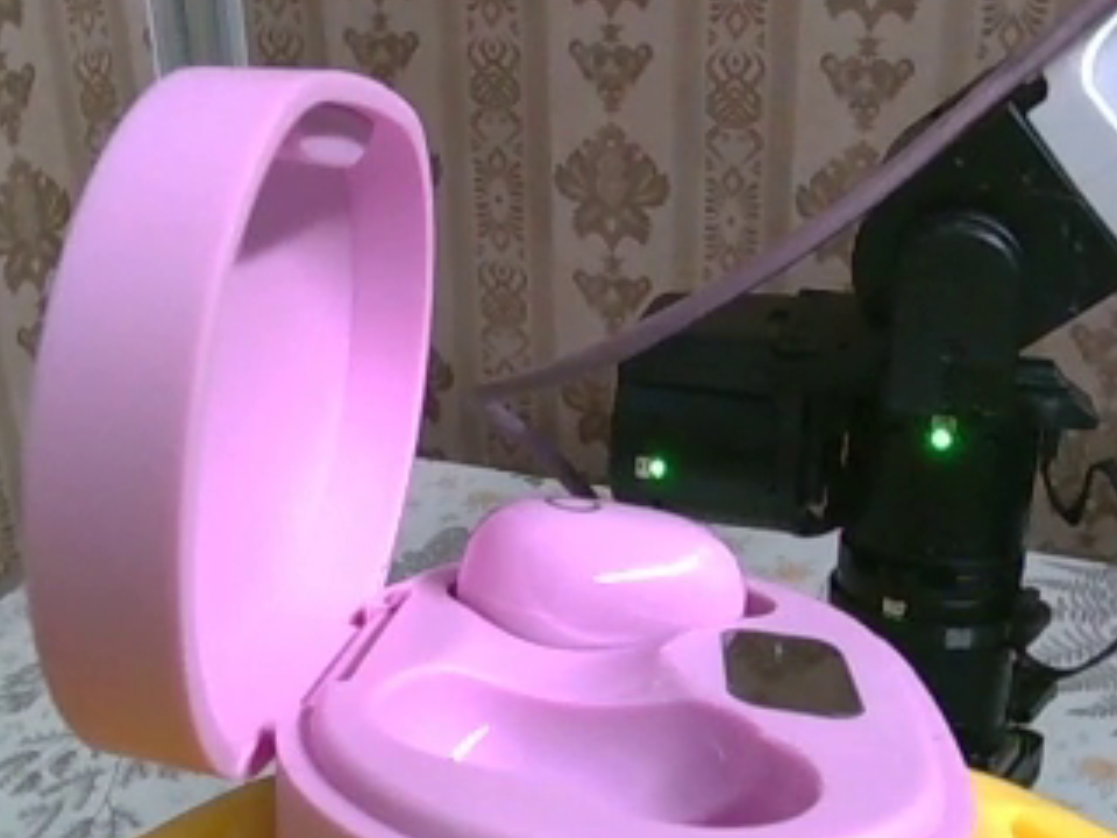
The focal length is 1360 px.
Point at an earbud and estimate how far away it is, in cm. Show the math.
Pixel: (567, 570)
Edges: (459, 574), (741, 574)
Apparent span = 741 - 459 = 282 px
Physical span: about 2.1 cm
Depth = focal length * physical span / apparent span = 1360 * 2.1 / 282 = 10.1 cm
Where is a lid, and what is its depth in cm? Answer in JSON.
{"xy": [179, 322], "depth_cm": 7.7}
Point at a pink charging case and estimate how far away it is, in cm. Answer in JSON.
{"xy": [574, 689], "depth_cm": 8.9}
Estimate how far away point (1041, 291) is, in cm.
35.6
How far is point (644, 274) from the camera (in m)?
0.79
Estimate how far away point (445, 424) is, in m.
0.89
